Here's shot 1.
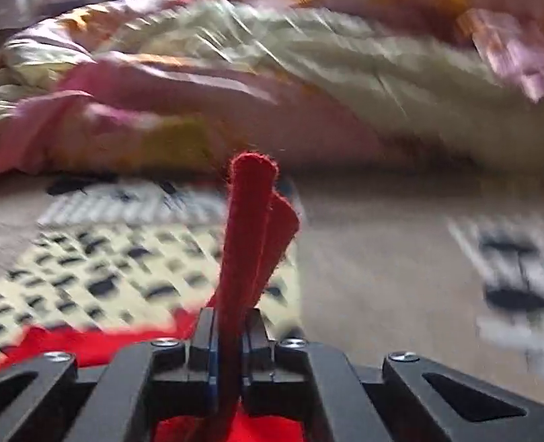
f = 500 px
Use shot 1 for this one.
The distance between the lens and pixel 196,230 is 54.6cm.
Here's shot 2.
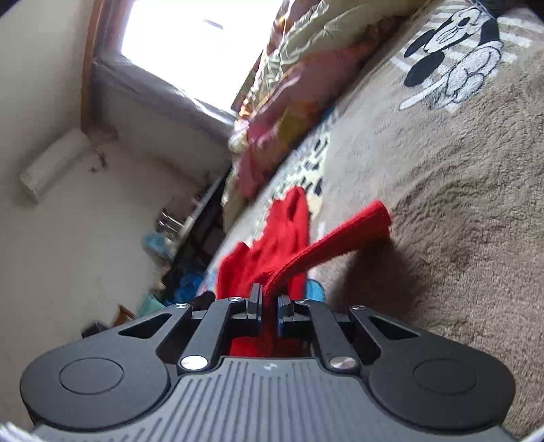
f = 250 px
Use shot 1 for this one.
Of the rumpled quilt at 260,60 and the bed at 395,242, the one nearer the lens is the bed.
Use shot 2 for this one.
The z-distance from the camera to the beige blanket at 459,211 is 10.1cm.
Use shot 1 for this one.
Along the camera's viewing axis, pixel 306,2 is 84.7cm out.
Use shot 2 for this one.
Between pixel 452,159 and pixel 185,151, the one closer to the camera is pixel 452,159.
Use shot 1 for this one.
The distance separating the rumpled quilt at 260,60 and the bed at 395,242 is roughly 36.4cm.
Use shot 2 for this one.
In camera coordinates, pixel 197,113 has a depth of 167.4cm.
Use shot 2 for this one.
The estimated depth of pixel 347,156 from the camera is 29.0cm.
